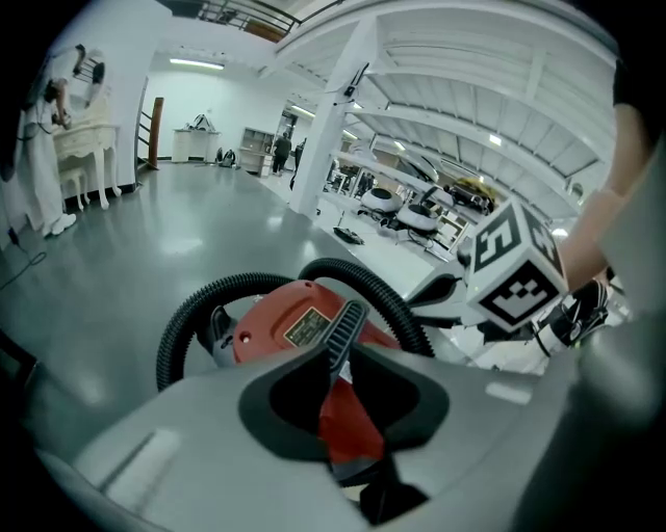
Prompt: How distant is point (447,203) from point (298,229) (centimetres)? Answer in a sentence.
Response: The estimated distance from point (447,203) to point (298,229) is 116.2 centimetres.

Prompt: How distant is point (199,287) from point (309,195) (centimetres)? Answer in a sentence.
Response: The estimated distance from point (199,287) to point (309,195) is 133.8 centimetres.

Prompt: How distant is point (288,289) from point (453,306) (centimetres)? Answer in a sentence.
Response: The estimated distance from point (288,289) to point (453,306) is 21.5 centimetres.

Prompt: What is the depth value of point (218,262) (centimetres)? Answer in a sentence.
Response: Relative to the camera, point (218,262) sits at a depth of 72.9 centimetres.

Prompt: Tell me which of point (298,229) and point (199,287) sits nearer to the lens. Answer in a sentence.
Response: Between point (199,287) and point (298,229), the nearer to the camera turns out to be point (199,287).

